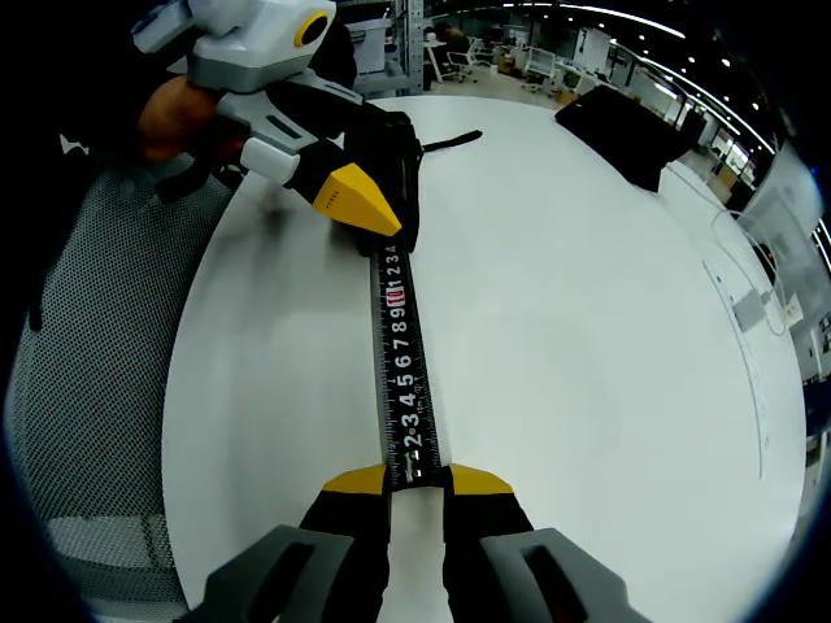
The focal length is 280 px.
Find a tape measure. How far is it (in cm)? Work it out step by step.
Pixel: (405, 403)
Edge pixels: (377, 370), (425, 363)
Size in the image = √((425 − 377)² + (370 − 363)²) = 49 px
Real size ≈ 2.2 cm
Distance = focal length × real size ÷ size in the image = 280 × 2.2 ÷ 49 = 12.6 cm
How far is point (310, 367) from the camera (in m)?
0.148
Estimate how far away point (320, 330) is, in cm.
15.9
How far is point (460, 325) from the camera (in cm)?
15.9
